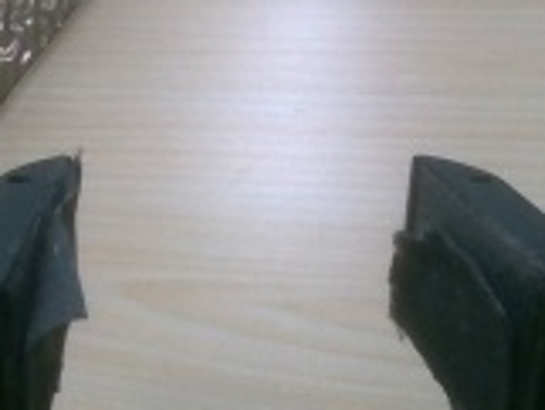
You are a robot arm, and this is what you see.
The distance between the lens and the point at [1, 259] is 0.074 meters.
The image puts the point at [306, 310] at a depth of 0.230 meters.
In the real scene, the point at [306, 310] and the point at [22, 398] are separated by 0.160 meters, point to point.
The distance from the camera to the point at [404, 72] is 0.339 meters.
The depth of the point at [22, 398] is 0.073 meters.
